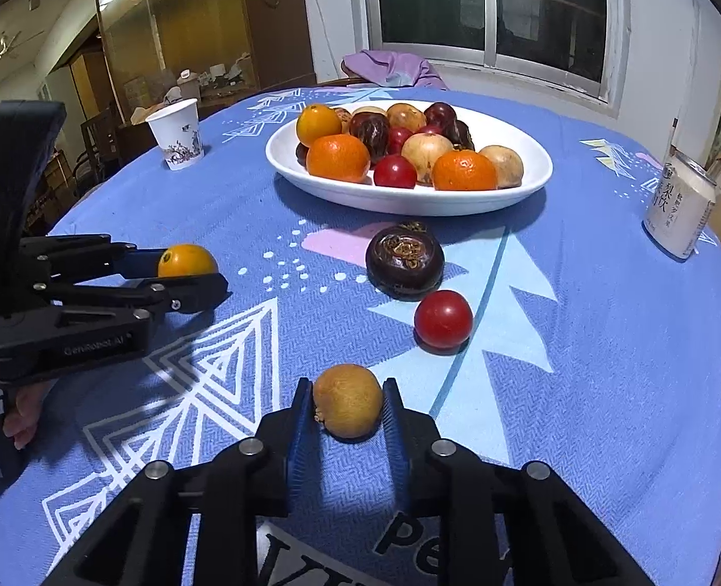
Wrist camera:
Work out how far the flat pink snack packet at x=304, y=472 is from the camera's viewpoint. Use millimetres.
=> The camera can't see the flat pink snack packet from here.
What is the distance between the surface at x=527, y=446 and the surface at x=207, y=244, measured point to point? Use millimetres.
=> approx. 240 mm
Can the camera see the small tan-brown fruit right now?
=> yes
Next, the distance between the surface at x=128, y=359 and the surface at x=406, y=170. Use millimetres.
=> approx. 195 mm
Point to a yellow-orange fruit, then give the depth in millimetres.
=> x=186, y=261, 161 mm
